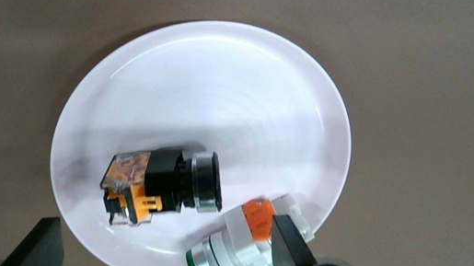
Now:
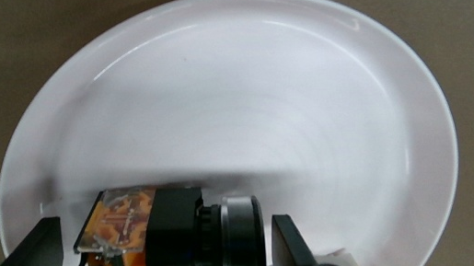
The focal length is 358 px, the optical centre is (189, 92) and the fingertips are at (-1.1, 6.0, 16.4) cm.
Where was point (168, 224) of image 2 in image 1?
[158, 169]
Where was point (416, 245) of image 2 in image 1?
[334, 186]
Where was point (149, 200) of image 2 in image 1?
[146, 158]
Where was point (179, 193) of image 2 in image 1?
[166, 153]
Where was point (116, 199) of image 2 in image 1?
[125, 159]
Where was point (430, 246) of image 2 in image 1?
[340, 188]
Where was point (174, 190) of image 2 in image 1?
[163, 151]
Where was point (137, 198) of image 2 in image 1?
[138, 158]
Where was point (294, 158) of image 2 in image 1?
[245, 127]
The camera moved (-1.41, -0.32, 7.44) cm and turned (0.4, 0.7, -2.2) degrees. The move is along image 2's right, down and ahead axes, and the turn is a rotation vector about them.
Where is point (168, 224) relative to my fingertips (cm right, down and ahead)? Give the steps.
Same point in image 1: (158, 169)
Lens distortion: small
Corrected for the turn = (158, 169) rotated by (-0.4, -0.7, 2.2) degrees = (151, 170)
Shift in y = 170 - 224 = -54 px
Pixels from centre = 170 - 92 = 78 px
Depth = (focal length · move down - pixels from centre · move ahead) / shift = (358 · (-0.32) - 78 · 7.44) / (-54) = (-114.56 - 580.32) / (-54) = -694.88 / (-54) = 12.9 cm
Right of the camera = (x - centre x) · depth / focal length = (168 - 189) · 12.9 / 358 = -0.8 cm
Down from the camera = (y - centre y) · depth / focal length = (224 - 92) · 12.9 / 358 = 4.8 cm
From the fingertips = (right, down, depth) - fingertips = (-0.8, 4.8, 12.9) - (-1.1, 6.0, 16.4) = (0.3, -1.2, -3.5) cm
Between the fingers? maybe
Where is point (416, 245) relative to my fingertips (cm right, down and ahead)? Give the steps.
Same point in image 1: (334, 186)
Lens distortion: small
Corrected for the turn = (334, 186) rotated by (-0.4, -0.7, 2.2) degrees = (325, 194)
Shift in x = 325 - 416 = -91 px
Pixels from centre = 325 - 189 = 136 px
Depth = (focal length · move right - pixels from centre · move ahead) / shift = (358 · (-1.41) - 136 · 7.44) / (-91) = (-504.78 - 1011.84) / (-91) = -1516.62 / (-91) = 16.7 cm
Right of the camera = (x - centre x) · depth / focal length = (416 - 189) · 16.7 / 358 = 10.6 cm
Down from the camera = (y - centre y) · depth / focal length = (245 - 92) · 16.7 / 358 = 7.1 cm
From the fingertips = (right, down, depth) - fingertips = (10.6, 7.1, 16.7) - (-1.1, 6.0, 16.4) = (11.7, 1.1, 0.3) cm
Between the fingers? no
